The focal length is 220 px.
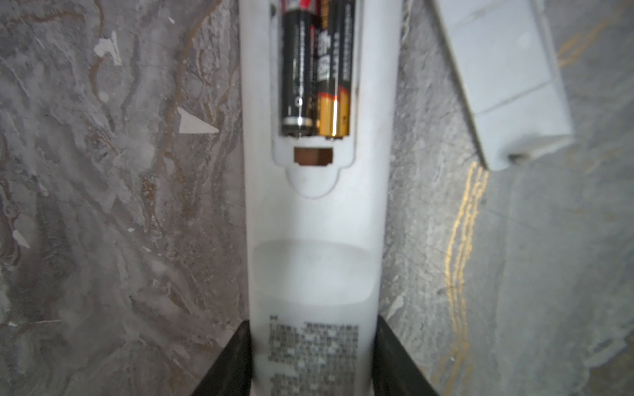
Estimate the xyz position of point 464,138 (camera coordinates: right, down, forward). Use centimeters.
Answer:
(5.4, -2.2, 7.7)

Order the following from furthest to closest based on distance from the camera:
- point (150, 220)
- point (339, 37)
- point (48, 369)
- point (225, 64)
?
point (48, 369)
point (150, 220)
point (225, 64)
point (339, 37)

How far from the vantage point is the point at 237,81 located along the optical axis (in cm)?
8.8

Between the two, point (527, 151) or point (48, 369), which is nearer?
point (527, 151)

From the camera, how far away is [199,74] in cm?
9.0

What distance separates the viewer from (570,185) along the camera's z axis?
2.91 inches

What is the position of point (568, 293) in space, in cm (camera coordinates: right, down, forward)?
(9.3, 3.0, 8.0)

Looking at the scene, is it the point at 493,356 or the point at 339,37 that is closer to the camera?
the point at 339,37

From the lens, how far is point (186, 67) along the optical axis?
9.1 centimetres

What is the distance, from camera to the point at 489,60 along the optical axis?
7.1cm

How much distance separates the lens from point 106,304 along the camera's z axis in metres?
0.124

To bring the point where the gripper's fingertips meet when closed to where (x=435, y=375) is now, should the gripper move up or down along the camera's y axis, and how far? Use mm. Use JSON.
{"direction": "down", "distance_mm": 18}

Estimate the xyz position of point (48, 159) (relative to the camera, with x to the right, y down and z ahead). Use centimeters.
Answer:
(-13.4, -2.2, 11.3)

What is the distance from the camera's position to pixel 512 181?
7.7 centimetres

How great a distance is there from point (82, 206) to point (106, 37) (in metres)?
0.077

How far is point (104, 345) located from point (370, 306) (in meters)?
0.159

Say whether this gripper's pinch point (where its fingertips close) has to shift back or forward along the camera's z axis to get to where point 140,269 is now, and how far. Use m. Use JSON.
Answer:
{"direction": "forward", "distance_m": 0.021}

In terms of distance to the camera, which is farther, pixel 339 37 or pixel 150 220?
pixel 150 220

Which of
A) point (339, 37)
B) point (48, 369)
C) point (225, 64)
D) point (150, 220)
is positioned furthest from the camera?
point (48, 369)

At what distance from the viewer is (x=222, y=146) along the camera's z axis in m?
0.094

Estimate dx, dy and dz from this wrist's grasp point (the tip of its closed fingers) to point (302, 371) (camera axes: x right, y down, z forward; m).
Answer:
(-0.002, 0.006, -0.012)

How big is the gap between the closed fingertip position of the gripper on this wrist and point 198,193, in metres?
0.075

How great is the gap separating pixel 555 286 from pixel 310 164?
0.098 meters

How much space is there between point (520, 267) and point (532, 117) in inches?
1.93

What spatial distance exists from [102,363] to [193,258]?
0.328ft

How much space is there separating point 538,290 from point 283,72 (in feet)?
0.375

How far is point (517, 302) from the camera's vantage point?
8.4 centimetres
